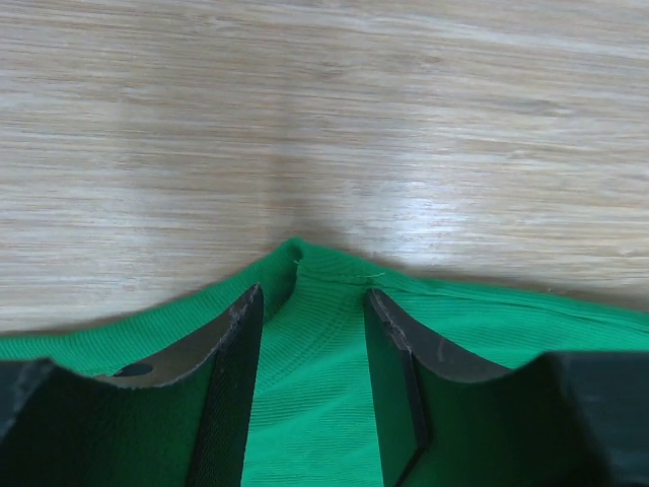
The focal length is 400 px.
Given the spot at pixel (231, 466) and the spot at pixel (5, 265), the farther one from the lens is the spot at pixel (5, 265).
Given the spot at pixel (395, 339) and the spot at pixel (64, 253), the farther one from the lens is the spot at pixel (64, 253).
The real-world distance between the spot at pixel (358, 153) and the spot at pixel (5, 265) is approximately 5.3 inches.
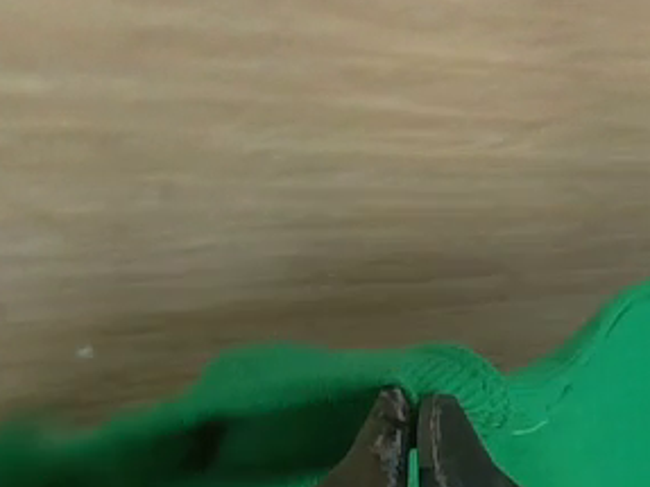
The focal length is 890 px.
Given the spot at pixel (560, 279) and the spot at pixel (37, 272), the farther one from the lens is the spot at pixel (560, 279).
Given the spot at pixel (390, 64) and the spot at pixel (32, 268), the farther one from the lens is the spot at pixel (390, 64).
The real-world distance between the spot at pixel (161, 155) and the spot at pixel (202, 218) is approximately 0.9 inches.
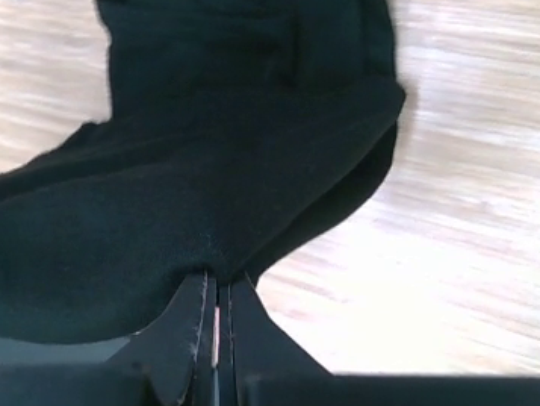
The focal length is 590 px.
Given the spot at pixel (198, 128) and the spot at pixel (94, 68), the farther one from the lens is the spot at pixel (94, 68).
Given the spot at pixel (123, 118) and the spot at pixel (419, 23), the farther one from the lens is the spot at pixel (123, 118).
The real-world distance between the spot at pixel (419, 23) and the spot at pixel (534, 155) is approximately 3.3 inches.
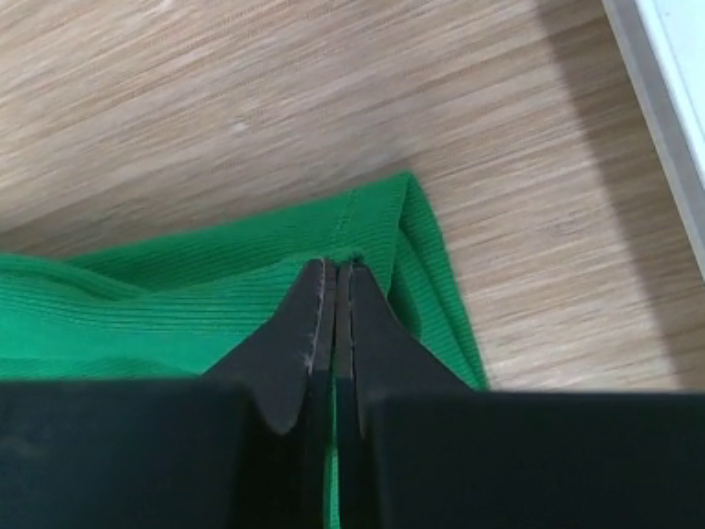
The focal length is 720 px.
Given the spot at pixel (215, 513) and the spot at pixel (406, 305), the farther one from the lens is the spot at pixel (406, 305).
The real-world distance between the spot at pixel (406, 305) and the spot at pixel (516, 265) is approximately 1.3 inches.
